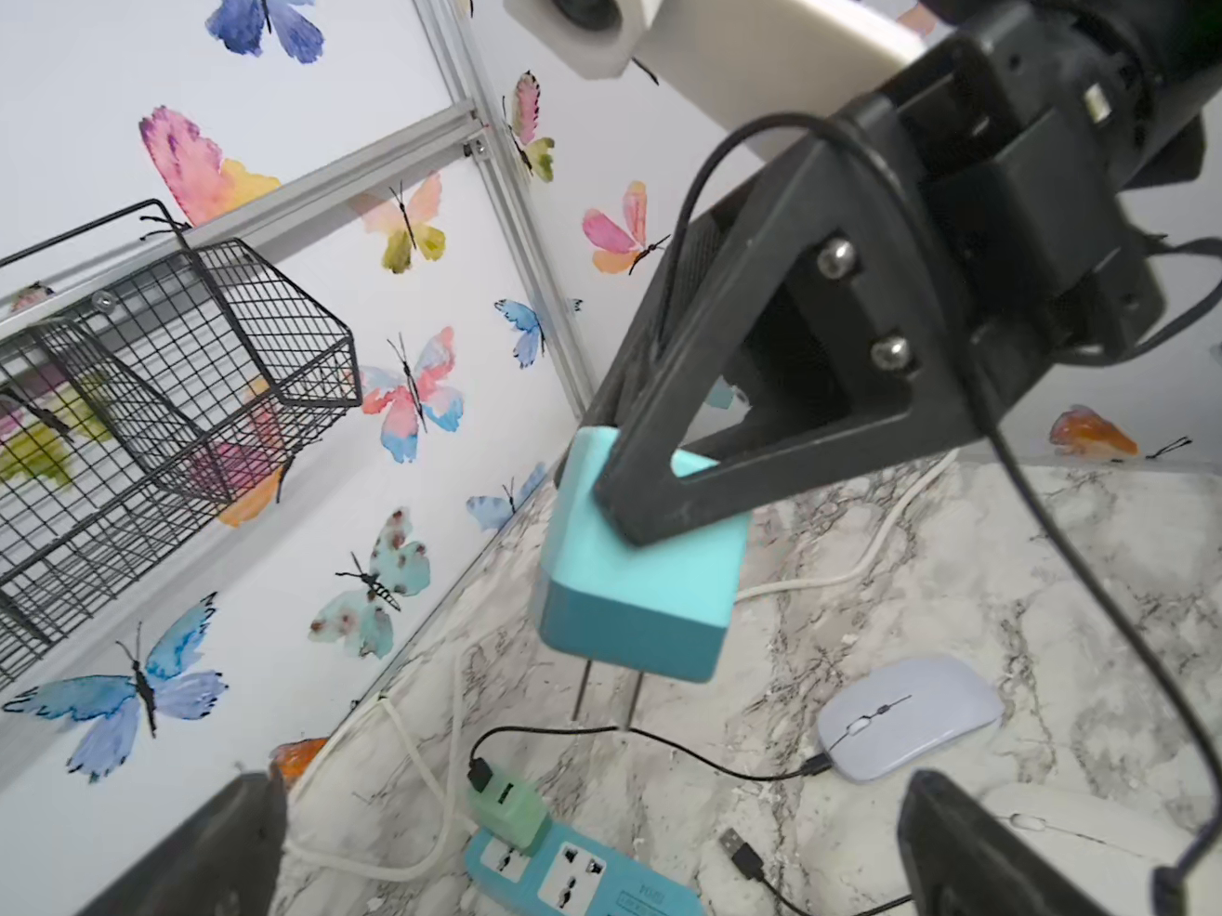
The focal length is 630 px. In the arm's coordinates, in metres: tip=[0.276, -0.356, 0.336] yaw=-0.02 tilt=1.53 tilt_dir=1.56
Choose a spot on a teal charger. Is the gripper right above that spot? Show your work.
Teal charger: pixel (626, 618)
Where the gripper would land: below the image
Error right in the image ≈ 0.012 m
Error up in the image ≈ 0.024 m
Image right, in the arm's axes = (cos(yaw), sin(yaw)) = (cos(-0.02), sin(-0.02)) = (1.000, -0.020)
Image up, in the arm's axes = (-sin(yaw), cos(yaw)) = (0.020, 1.000)
Move = error right × image right + error up × image up = 0.012 × (1.000, -0.020) + 0.024 × (0.020, 1.000) = (0.012, 0.024) m
Goal = tip + move = (0.276, -0.356) + (0.012, 0.024) = (0.288, -0.332) m
Distance to move = √(0.012² + 0.024²) = 0.027 m
Lined up (within 0.02 m)? 0.027 ≥ 0.02, so no
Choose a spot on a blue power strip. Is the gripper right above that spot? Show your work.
Blue power strip: pixel (593, 906)
Where the gripper would land: below the image
Error right in the image ≈ -0.091 m
Error up in the image ≈ 0.135 m
Image right, in the arm's axes = (cos(yaw), sin(yaw)) = (cos(-0.02), sin(-0.02)) = (1.000, -0.020)
Image up, in the arm's axes = (-sin(yaw), cos(yaw)) = (0.020, 1.000)
Move = error right × image right + error up × image up = -0.091 × (1.000, -0.020) + 0.135 × (0.020, 1.000) = (-0.088, 0.137) m
Goal = tip + move = (0.276, -0.356) + (-0.088, 0.137) = (0.188, -0.219) m
Distance to move = √((-0.088)² + 0.137²) = 0.163 m
Lined up (within 0.02 m)? 0.163 ≥ 0.02, so no
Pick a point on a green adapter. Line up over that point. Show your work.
Green adapter: pixel (507, 804)
Where the gripper would land: below the image
Error right in the image ≈ -0.131 m
Error up in the image ≈ 0.175 m
Image right, in the arm's axes = (cos(yaw), sin(yaw)) = (cos(-0.02), sin(-0.02)) = (1.000, -0.020)
Image up, in the arm's axes = (-sin(yaw), cos(yaw)) = (0.020, 1.000)
Move = error right × image right + error up × image up = -0.131 × (1.000, -0.020) + 0.175 × (0.020, 1.000) = (-0.128, 0.178) m
Goal = tip + move = (0.276, -0.356) + (-0.128, 0.178) = (0.148, -0.178) m
Distance to move = √((-0.128)² + 0.178²) = 0.219 m
Lined up to begin with (within 0.02 m)? 0.219 ≥ 0.02, so no
